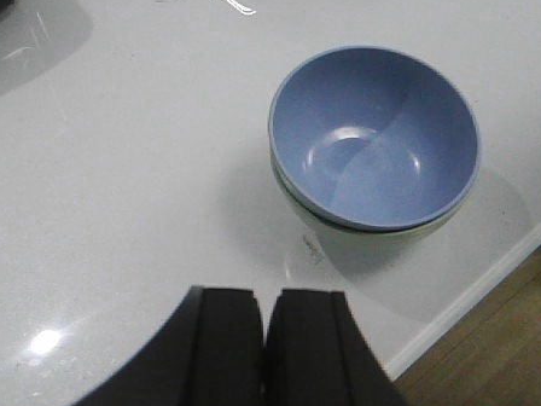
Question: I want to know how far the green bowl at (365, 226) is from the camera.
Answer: 34.0 cm from the camera.

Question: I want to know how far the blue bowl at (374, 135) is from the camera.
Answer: 43.4 cm from the camera.

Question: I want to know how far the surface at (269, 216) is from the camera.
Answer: 42.5 cm from the camera.

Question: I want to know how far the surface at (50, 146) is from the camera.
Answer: 48.3 cm from the camera.

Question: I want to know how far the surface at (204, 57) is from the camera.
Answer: 52.8 cm from the camera.

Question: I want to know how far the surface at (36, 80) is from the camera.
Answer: 52.9 cm from the camera.

